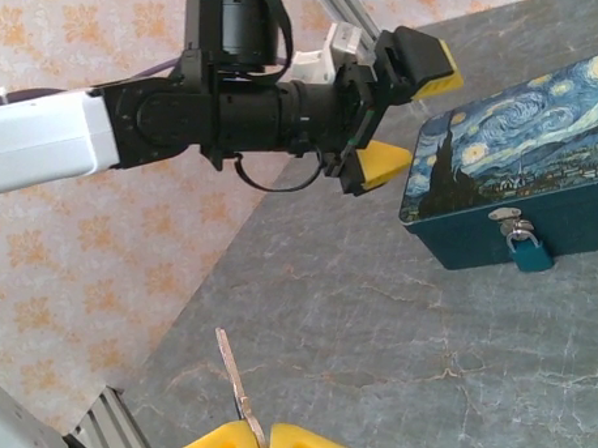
(1) How broad is the padlock at (x=528, y=250)?
[A] 0.086 metres
[B] 0.025 metres
[C] 0.047 metres
Solution: B
(2) Where along the depth axis is the swirling night sky, counting from the camera?
[A] 0.203 metres
[B] 0.383 metres
Solution: B
